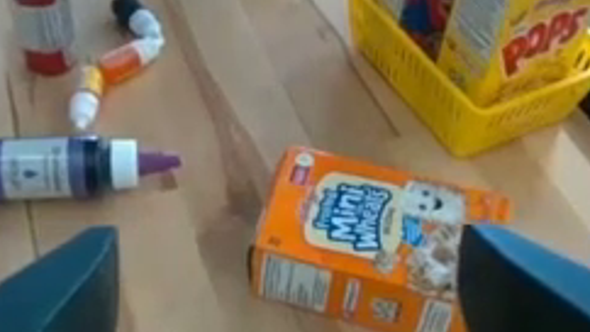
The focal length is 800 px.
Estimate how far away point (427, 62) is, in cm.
47.8
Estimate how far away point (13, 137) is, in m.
0.492
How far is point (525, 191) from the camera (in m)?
0.473
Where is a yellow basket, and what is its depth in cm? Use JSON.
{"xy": [471, 128], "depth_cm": 46.3}
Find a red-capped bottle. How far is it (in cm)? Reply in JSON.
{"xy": [45, 18], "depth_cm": 50.1}
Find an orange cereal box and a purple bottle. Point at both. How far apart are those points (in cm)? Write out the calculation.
Orange cereal box: pixel (364, 223), depth ~ 40.0 cm
Purple bottle: pixel (54, 164), depth ~ 43.6 cm
Difference in the image plane ~ 16.6 cm
Depth difference = 43.6 - 40.0 = 3.6 cm
Total distance = sqrt(difference in the image plane**2 + depth difference**2) = sqrt(16.6**2 + 3.6**2) = 17.0 cm
